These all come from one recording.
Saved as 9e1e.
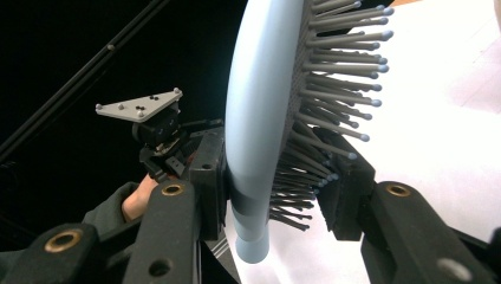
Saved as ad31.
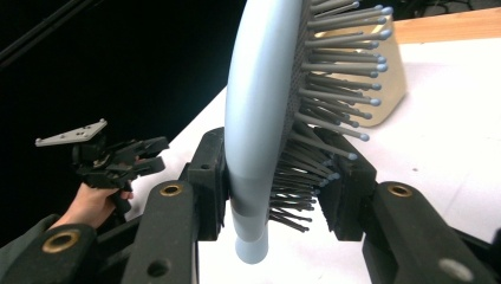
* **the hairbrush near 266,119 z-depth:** 0.070m
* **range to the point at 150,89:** 1.109m
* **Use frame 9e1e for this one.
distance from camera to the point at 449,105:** 0.258m
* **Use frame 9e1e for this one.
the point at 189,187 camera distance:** 0.074m
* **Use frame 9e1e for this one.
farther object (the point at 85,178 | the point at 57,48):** The point at 85,178
